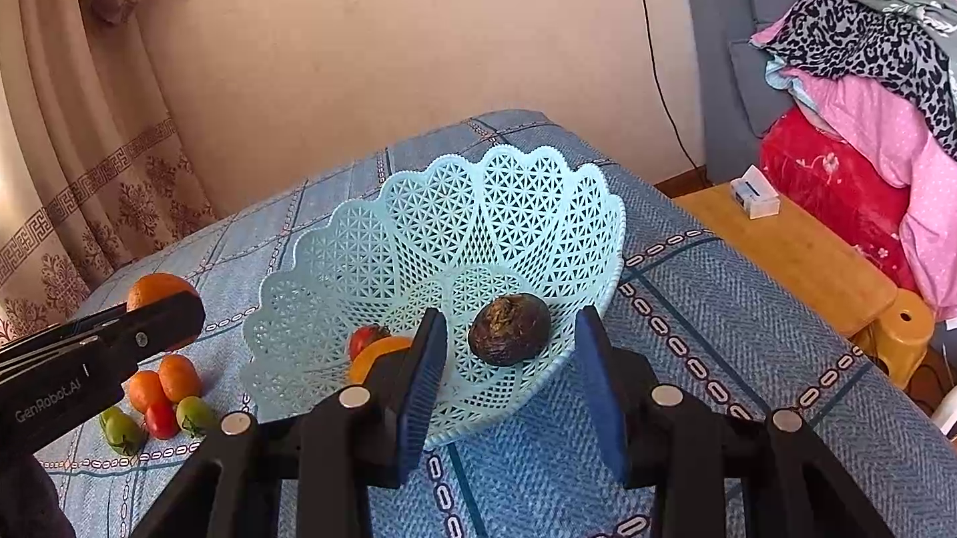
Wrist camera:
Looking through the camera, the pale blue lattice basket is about 29 cm away.
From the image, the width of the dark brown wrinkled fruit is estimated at 4 cm.
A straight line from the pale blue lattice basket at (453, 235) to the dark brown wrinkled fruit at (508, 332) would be 12 cm long.
